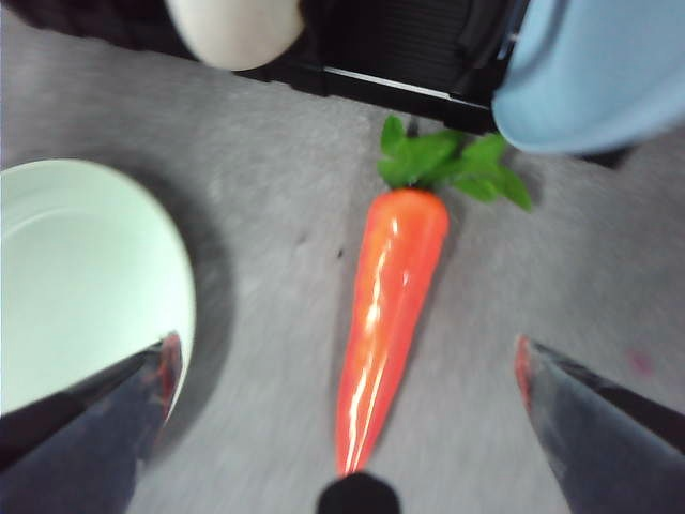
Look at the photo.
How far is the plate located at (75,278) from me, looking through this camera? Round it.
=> About 0.29 m.
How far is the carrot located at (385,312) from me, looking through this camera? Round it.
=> About 0.23 m.
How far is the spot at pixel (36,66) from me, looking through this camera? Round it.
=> About 0.33 m.
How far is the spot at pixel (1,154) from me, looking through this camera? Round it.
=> About 0.32 m.
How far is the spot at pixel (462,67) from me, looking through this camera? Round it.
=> About 0.26 m.
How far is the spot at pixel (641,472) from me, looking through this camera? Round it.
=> About 0.09 m.
